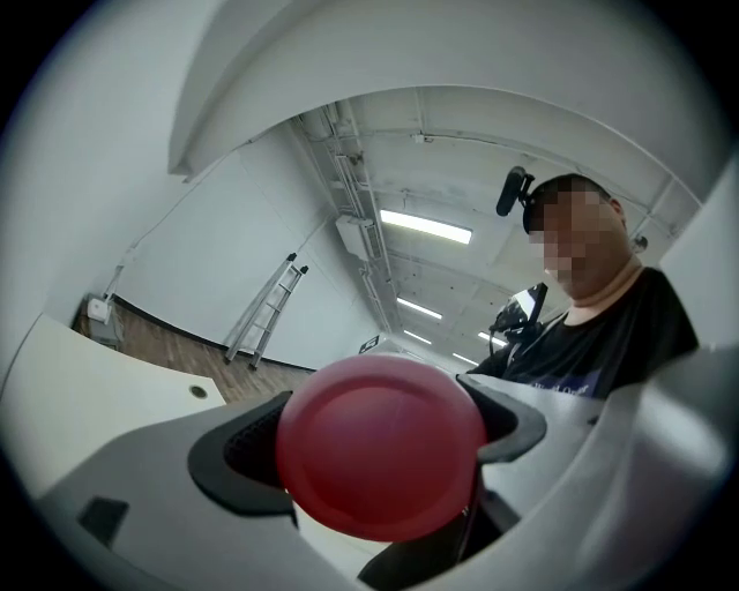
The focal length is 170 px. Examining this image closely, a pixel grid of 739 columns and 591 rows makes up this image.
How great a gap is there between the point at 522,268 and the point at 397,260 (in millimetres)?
2588

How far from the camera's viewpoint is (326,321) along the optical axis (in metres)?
4.198

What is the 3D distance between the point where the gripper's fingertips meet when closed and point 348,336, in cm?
547.3

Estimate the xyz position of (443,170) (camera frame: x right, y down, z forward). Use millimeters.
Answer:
(826, -1466, 1709)

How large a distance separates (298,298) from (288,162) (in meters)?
2.310

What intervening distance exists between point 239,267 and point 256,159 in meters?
1.446

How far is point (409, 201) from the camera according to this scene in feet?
8.099

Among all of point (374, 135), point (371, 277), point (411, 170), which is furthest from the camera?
point (371, 277)

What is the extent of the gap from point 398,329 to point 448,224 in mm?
5396

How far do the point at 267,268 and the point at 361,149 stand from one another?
2.129m

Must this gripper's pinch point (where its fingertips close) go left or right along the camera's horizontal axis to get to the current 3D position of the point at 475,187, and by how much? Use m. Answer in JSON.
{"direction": "right", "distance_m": 1.178}

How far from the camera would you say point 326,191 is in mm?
2728

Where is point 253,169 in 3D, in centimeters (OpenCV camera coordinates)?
(-150.8, -159.3, 166.1)

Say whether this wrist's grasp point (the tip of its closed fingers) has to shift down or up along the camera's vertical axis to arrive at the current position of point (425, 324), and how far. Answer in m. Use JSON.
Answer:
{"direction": "down", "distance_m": 1.036}

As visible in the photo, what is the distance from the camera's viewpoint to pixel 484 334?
4.758 meters

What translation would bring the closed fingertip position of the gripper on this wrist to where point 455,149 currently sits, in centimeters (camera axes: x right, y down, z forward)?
(86.5, -160.8, 132.8)

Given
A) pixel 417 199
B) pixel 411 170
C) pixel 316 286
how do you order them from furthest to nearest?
pixel 316 286 → pixel 417 199 → pixel 411 170

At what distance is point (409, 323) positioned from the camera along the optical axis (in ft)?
21.397

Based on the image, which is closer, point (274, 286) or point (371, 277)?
point (274, 286)

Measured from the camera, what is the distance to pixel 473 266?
116.01 inches

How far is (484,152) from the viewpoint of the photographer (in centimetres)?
130.2

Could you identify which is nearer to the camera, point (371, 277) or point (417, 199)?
point (417, 199)

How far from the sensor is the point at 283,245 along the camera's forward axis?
256.5 cm

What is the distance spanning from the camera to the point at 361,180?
2.396 m

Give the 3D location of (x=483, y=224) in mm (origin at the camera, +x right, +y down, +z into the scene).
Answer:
(1548, -1000, 2132)

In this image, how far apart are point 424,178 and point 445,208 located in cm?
55.4

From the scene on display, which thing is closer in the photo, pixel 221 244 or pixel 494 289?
pixel 221 244
